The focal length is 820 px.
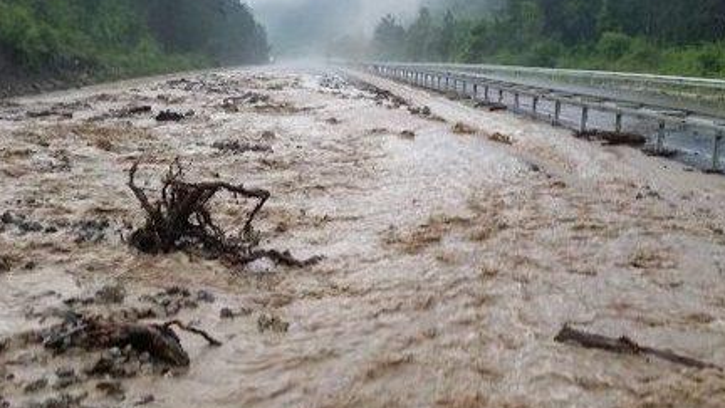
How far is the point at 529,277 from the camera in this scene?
6.95 m

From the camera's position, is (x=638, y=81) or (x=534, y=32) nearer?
(x=638, y=81)

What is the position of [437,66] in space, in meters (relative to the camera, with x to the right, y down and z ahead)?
(4.91, -9.03, 53.68)

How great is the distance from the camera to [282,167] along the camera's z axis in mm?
13231

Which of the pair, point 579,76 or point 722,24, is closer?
point 579,76

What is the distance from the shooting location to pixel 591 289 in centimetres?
661

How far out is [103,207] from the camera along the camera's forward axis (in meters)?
9.69

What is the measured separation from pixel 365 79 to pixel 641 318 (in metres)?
44.4

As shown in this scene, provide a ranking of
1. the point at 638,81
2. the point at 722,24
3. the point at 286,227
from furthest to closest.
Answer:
the point at 722,24 > the point at 638,81 > the point at 286,227

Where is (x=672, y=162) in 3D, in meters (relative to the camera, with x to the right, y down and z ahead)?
(5.38, -0.73, 14.10)

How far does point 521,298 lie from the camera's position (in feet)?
21.1

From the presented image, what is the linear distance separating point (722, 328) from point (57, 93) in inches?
1211

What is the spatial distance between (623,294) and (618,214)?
316 cm

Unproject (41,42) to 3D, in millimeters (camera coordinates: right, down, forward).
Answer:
(-14340, -7201, 37131)

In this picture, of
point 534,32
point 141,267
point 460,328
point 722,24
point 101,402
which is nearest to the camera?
point 101,402

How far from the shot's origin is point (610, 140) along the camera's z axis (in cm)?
1646

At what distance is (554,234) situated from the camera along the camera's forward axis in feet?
27.8

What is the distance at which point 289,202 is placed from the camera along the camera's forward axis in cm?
1042

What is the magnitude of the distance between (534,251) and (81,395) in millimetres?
4501

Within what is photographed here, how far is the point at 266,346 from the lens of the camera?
557cm

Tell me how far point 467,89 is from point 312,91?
21.9 ft

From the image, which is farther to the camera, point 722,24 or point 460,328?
point 722,24

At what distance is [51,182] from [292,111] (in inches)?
523
